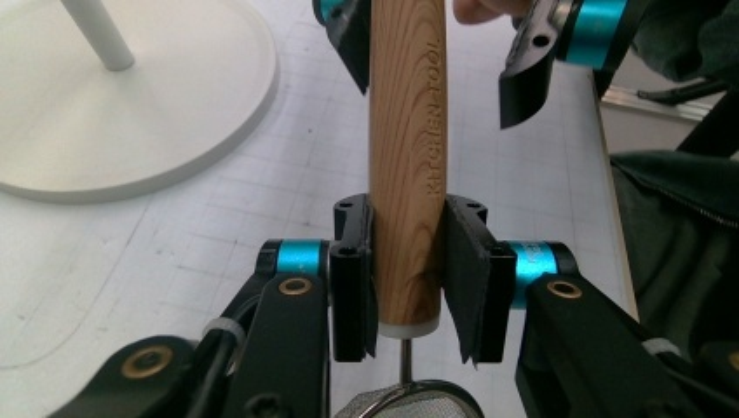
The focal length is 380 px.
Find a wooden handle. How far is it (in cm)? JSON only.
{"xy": [408, 30], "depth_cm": 9.6}
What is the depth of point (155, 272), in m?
0.20
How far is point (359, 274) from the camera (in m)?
0.07
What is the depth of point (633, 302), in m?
0.21
